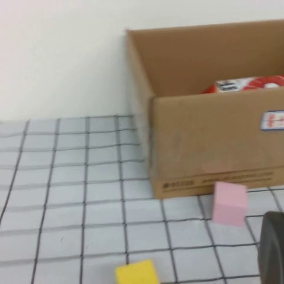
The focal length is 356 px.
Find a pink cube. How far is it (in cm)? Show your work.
Location: (229, 203)
Edge pixels: (227, 224), (232, 183)
Size in the image = sqrt((232 - 227)^2 + (224 - 183)^2) = 41 px
True size: about 4.9 cm
Distance from the camera = focal length * true size / size in the image = 356 * 4.9 / 41 = 42.5 cm
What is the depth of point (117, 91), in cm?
59.1
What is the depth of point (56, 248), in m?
0.395
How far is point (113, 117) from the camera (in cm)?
61.0
